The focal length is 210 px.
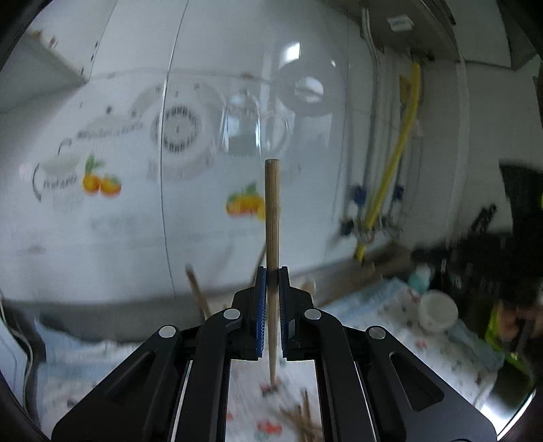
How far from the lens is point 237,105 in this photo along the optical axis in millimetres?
272

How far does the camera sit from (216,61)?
23.1 centimetres

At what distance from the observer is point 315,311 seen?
0.08 meters

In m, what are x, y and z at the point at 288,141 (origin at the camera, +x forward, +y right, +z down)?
(0.332, 0.025, -0.129)

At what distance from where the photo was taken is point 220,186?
0.30 m

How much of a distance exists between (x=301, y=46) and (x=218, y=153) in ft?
0.81

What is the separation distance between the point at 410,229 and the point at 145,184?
0.69m

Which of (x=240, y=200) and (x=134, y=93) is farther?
(x=240, y=200)

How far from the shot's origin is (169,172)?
260mm

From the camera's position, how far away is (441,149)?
43.0 cm

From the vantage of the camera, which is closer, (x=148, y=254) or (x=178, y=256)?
(x=148, y=254)

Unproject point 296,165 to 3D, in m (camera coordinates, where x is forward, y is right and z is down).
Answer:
(0.354, 0.039, -0.094)

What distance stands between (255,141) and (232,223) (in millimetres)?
134

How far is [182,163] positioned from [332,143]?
0.895 ft

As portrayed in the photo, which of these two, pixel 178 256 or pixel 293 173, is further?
pixel 293 173

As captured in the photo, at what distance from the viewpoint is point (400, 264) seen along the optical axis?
582mm

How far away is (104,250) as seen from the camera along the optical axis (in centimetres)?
24.1
